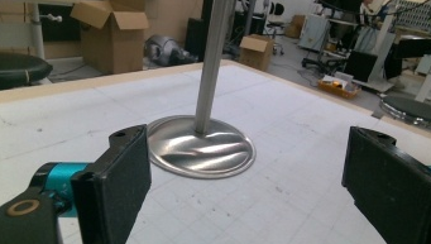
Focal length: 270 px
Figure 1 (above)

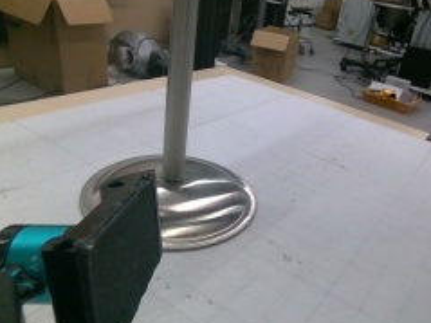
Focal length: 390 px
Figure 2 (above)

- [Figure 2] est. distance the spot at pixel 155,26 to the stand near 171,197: 293.4cm.
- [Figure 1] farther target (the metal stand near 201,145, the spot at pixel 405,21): The spot at pixel 405,21.
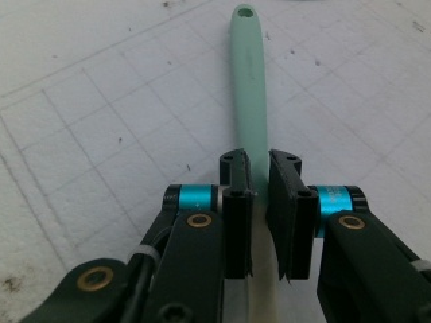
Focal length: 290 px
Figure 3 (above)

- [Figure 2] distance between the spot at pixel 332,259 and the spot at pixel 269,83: 48.5cm.
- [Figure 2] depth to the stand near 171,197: 32.7cm.
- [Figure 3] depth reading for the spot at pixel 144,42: 14.9cm.
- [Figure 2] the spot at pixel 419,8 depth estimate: 360.1cm.
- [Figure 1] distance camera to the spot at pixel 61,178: 7.4cm.
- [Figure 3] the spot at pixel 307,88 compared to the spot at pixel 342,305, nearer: The spot at pixel 342,305.
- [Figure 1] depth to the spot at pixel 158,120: 37.9cm.
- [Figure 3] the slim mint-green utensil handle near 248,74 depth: 13.4cm.
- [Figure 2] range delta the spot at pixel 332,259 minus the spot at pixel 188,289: 3.9cm.
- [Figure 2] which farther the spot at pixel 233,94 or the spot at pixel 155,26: The spot at pixel 155,26.
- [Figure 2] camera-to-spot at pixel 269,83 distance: 72.6cm.
